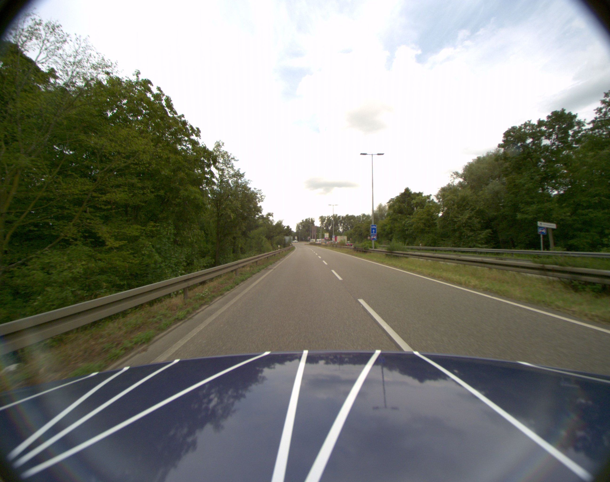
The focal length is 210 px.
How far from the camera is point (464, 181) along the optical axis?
3758 centimetres

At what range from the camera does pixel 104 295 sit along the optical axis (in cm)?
687

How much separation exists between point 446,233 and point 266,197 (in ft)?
121

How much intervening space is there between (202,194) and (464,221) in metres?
32.0

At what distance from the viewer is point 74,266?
250 inches

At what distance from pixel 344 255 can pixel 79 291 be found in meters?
19.4

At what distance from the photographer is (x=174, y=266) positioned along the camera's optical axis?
10082mm

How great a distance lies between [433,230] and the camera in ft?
132

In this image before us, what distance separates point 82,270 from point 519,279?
13078mm

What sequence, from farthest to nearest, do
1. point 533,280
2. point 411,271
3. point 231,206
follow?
point 231,206 → point 411,271 → point 533,280

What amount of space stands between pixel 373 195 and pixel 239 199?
1278cm

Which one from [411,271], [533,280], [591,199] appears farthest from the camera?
[591,199]

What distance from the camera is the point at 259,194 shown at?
60.1 ft

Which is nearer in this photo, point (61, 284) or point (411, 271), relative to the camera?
point (61, 284)

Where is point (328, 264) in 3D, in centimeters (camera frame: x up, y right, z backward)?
(-144, 158, -1488)

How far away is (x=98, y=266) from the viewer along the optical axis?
8112 millimetres

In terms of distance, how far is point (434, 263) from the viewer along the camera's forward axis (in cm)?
1058

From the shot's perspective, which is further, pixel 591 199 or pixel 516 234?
pixel 516 234

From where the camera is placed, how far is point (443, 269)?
932 centimetres

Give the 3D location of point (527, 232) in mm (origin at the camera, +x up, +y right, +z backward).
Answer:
(1481, 29991, -29053)

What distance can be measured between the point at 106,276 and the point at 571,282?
14.3m

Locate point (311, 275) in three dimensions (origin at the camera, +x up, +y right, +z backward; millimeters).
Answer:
(-1529, 239, -10120)
